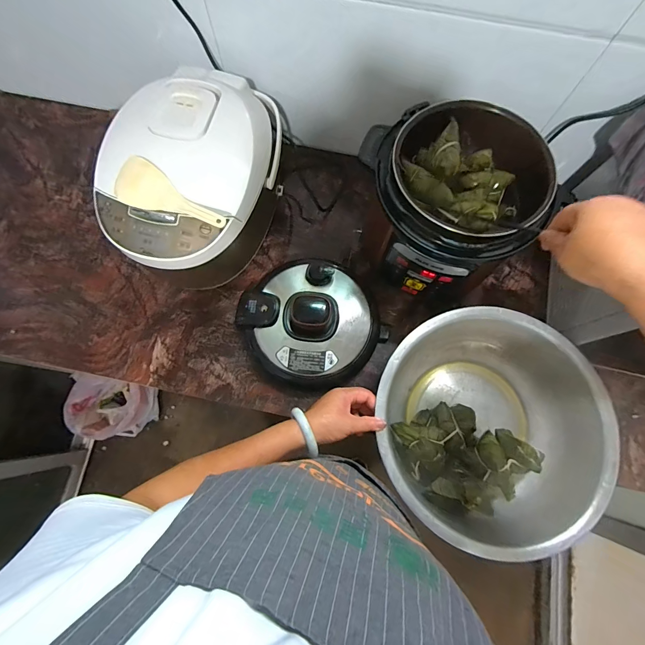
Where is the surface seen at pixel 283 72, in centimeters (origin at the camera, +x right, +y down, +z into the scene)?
(-7.3, -47.1, 63.3)

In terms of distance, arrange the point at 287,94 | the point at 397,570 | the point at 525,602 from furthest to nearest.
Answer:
the point at 525,602 → the point at 287,94 → the point at 397,570

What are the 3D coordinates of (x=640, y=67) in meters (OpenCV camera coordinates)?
(0.518, -0.416, 0.548)

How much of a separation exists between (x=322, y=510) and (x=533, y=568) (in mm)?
1346

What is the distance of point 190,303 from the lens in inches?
26.23

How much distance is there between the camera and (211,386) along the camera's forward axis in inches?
24.90

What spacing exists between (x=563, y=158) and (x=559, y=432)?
1.786 feet

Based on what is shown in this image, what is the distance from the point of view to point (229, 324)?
0.66 meters

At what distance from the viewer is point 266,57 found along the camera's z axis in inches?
23.94

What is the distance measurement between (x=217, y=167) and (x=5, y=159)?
2.040ft

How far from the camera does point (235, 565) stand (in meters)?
0.22

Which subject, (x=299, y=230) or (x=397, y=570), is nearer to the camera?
(x=397, y=570)

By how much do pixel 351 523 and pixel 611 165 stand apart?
69.6 cm

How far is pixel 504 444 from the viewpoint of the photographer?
0.52 metres

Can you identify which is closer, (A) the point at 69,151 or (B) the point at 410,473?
(B) the point at 410,473

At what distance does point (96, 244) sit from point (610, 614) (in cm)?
174.2

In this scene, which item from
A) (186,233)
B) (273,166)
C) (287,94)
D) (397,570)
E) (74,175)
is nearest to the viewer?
(397,570)

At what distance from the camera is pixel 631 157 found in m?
0.51

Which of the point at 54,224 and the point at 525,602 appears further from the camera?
the point at 525,602

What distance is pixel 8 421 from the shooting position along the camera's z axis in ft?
3.38

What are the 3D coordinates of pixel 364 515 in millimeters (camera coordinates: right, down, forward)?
(39, 178, 310)

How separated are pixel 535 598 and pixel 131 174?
167.1 cm

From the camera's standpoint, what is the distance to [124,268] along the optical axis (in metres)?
0.69
